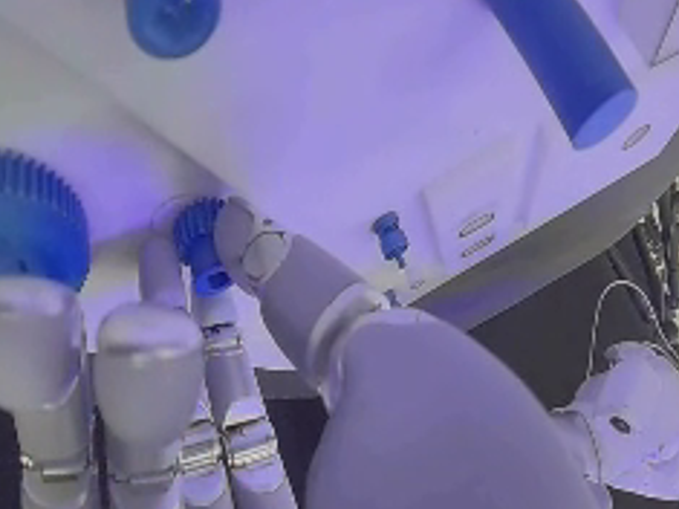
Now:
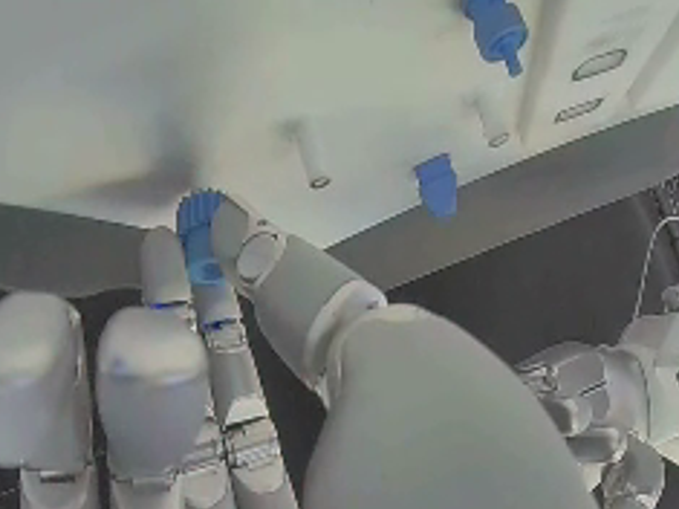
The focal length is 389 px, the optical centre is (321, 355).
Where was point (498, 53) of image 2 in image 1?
[392, 255]
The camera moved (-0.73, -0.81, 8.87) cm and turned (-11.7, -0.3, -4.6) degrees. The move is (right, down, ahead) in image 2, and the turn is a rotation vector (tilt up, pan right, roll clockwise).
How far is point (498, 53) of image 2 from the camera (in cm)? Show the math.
Same point in image 1: (392, 255)
Lens distortion: too large to triangulate
Estimated depth: about 8.5 cm
